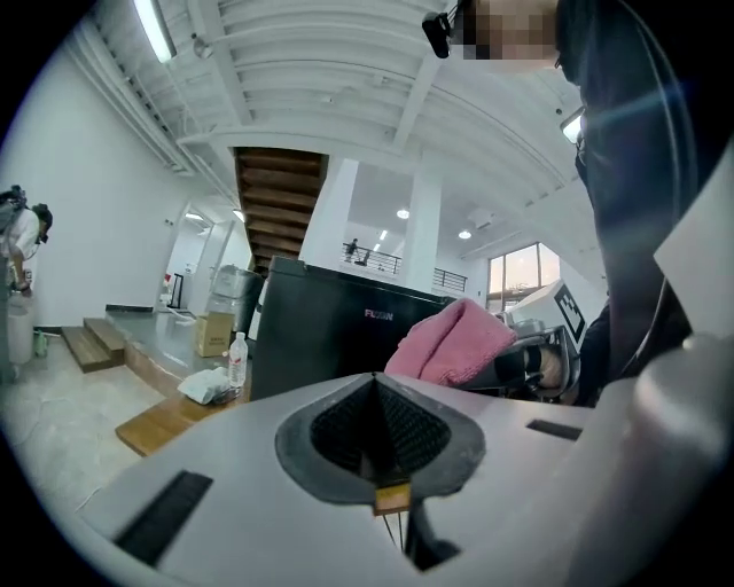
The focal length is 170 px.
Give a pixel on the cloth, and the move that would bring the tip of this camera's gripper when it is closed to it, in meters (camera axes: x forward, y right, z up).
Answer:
(453, 343), offset (-0.016, 0.040, 0.021)

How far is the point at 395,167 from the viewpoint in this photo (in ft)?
5.204

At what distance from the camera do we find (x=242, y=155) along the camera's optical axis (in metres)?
1.564

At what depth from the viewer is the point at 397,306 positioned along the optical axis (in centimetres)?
32.5

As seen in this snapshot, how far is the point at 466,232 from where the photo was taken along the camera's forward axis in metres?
6.109

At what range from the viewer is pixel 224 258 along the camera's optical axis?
8.859 ft

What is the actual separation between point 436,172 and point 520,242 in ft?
20.285

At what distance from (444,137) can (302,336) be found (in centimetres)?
204.6

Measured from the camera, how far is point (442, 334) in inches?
4.02

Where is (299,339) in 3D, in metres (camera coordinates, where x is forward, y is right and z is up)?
(0.285, -0.127, -0.090)

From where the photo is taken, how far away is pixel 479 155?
4.484 ft

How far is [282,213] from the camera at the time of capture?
2283mm

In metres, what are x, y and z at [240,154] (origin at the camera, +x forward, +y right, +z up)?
(1.554, -1.683, 1.723)

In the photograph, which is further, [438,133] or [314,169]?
[314,169]

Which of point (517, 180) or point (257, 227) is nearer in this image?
point (517, 180)

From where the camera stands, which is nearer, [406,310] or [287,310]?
[287,310]

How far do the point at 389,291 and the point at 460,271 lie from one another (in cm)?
840.6

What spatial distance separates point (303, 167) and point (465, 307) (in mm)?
2433
